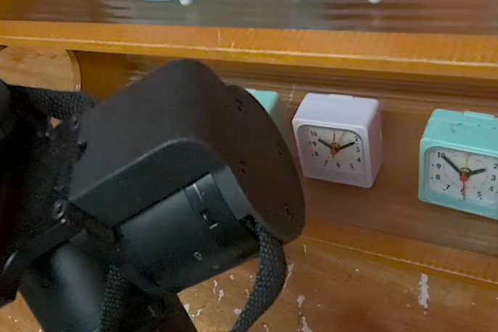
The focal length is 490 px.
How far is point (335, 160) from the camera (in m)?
0.389
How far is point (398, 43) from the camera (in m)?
0.263
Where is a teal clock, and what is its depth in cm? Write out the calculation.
Location: (470, 144)
Endpoints: (455, 209), (479, 113)
Span in the image = √((479 − 455)² + (209 − 113)²) = 99 px
Physical span ≈ 6.6 cm
Depth = focal length × physical span / span in the image = 490 × 6.6 / 99 = 32.7 cm
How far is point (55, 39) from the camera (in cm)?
37.6
